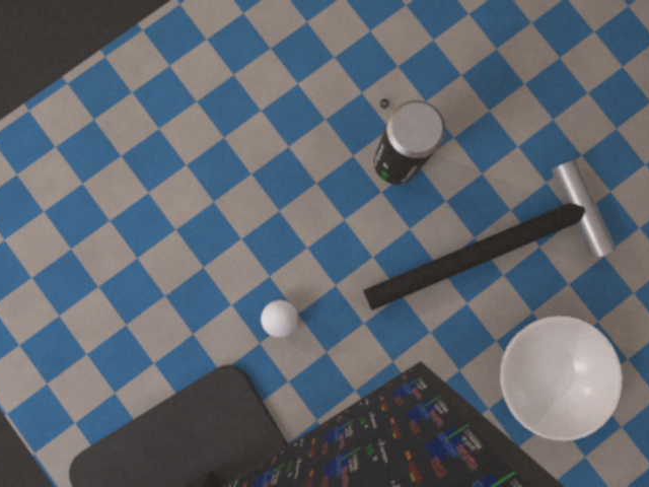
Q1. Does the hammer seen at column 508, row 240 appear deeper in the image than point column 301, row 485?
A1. Yes.

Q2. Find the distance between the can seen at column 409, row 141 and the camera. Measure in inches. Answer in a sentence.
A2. From the lens, the can seen at column 409, row 141 is about 17.1 inches away.

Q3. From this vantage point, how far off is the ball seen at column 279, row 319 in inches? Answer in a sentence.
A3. From the viewpoint of this photo, the ball seen at column 279, row 319 is 20.4 inches away.

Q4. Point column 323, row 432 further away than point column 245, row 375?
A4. No.

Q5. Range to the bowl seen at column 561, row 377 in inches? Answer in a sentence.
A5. The depth of the bowl seen at column 561, row 377 is 21.5 inches.

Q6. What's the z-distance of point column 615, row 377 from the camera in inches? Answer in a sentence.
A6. The camera sees point column 615, row 377 at a depth of 20.2 inches.

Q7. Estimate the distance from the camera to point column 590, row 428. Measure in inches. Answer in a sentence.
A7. The camera is separated from point column 590, row 428 by 19.9 inches.

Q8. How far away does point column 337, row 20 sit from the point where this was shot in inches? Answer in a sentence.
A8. The depth at point column 337, row 20 is 22.9 inches.

